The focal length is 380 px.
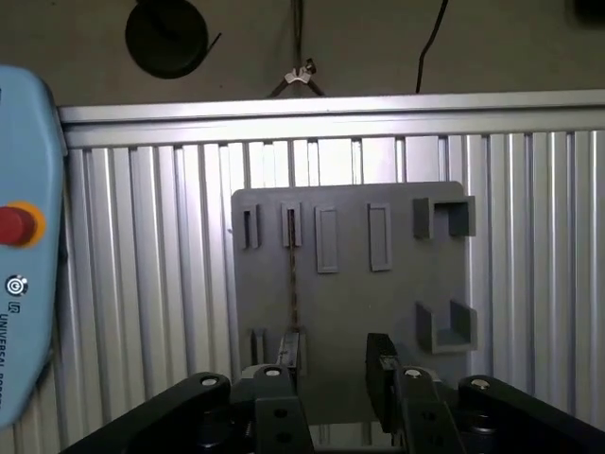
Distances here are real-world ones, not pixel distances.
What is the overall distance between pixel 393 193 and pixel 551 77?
118.3cm

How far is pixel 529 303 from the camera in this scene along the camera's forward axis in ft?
1.143

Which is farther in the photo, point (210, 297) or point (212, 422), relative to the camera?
point (210, 297)

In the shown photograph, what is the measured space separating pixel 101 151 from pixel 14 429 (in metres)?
0.264

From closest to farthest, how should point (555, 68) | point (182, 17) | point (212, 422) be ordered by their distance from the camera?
point (212, 422), point (182, 17), point (555, 68)

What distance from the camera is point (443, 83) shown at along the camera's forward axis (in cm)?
114.1

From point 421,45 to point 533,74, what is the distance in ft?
1.222

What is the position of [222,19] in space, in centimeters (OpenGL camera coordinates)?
(-24.0, 63.1, -110.6)

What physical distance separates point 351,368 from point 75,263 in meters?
0.265

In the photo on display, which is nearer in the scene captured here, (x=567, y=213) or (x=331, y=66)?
(x=567, y=213)

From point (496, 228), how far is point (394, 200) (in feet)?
0.333

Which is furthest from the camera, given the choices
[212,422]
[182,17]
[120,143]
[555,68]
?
[555,68]

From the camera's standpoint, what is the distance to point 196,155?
0.329m

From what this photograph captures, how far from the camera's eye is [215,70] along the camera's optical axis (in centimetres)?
111.0

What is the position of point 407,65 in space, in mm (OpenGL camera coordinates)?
(319, 502, -1129)

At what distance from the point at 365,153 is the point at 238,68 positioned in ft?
3.003

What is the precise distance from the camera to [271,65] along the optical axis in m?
1.113

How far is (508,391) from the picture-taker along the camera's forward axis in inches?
4.18

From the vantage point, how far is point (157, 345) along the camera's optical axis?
0.337 m

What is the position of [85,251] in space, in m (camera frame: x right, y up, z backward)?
(-0.193, -0.018, -0.329)

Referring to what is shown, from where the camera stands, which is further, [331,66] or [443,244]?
[331,66]

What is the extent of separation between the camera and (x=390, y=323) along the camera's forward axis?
0.336m

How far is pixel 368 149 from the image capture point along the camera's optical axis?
1.096ft
